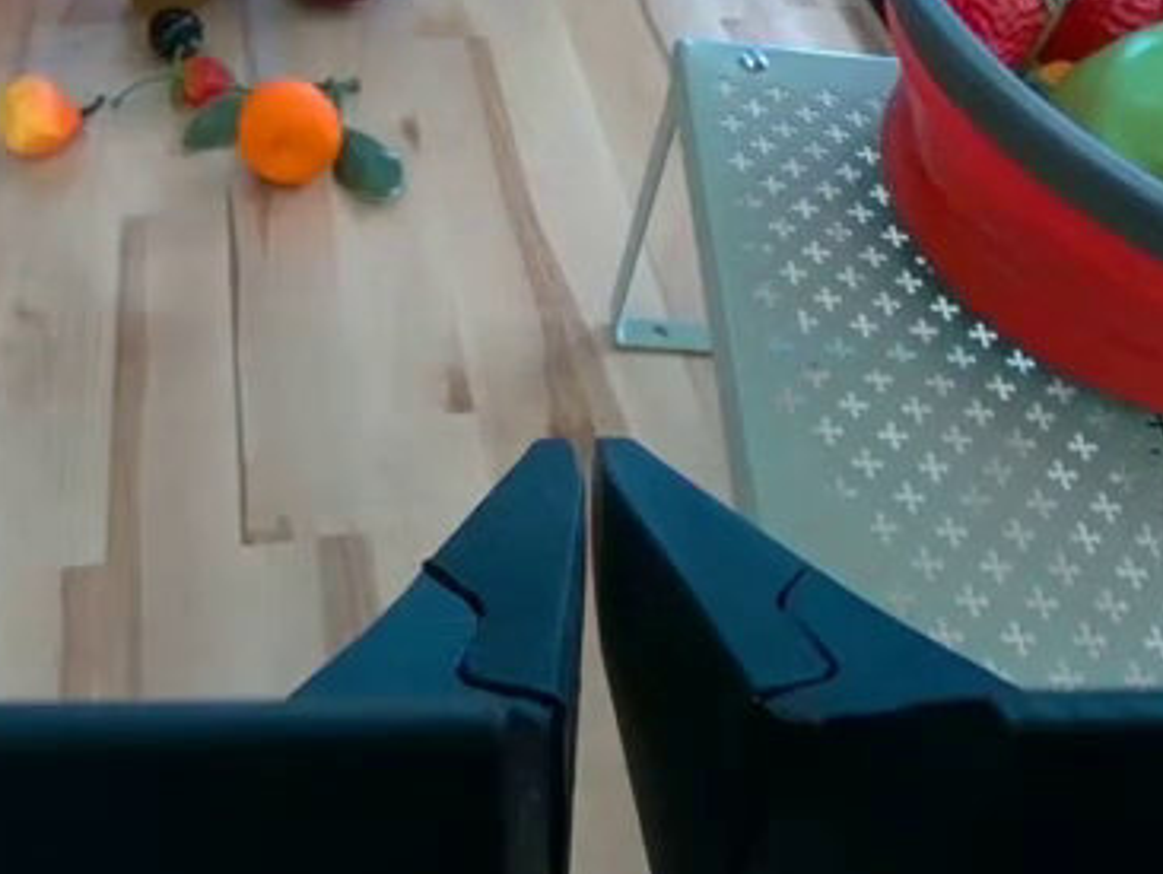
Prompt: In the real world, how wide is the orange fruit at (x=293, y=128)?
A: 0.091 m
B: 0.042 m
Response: B: 0.042 m

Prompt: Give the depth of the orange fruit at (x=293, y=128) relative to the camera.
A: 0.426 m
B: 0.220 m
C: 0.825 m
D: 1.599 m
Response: A: 0.426 m

